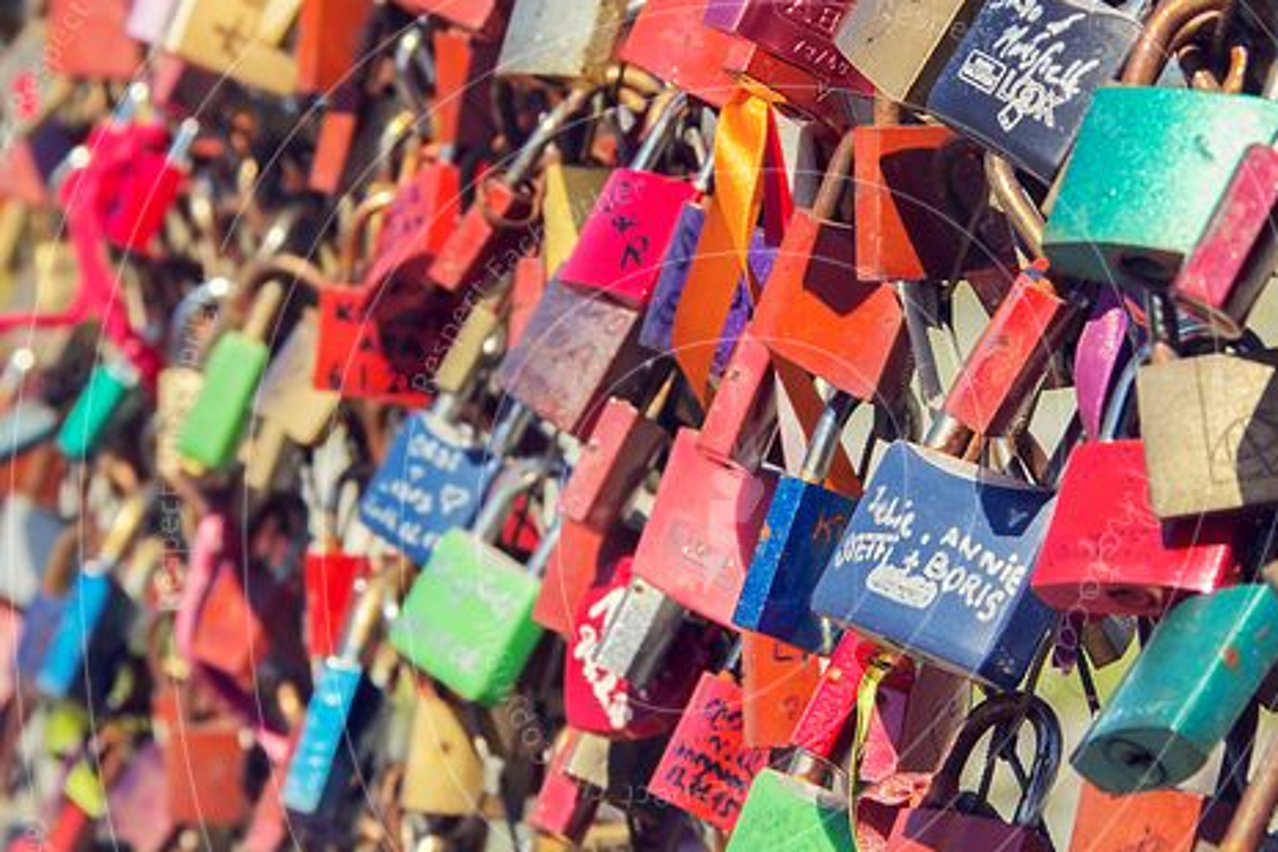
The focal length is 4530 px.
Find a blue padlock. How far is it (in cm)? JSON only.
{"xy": [944, 564], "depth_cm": 88.9}
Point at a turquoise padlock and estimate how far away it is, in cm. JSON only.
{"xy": [1150, 180], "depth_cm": 84.1}
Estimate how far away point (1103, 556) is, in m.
0.860
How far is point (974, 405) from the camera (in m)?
0.911
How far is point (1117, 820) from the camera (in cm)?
87.6
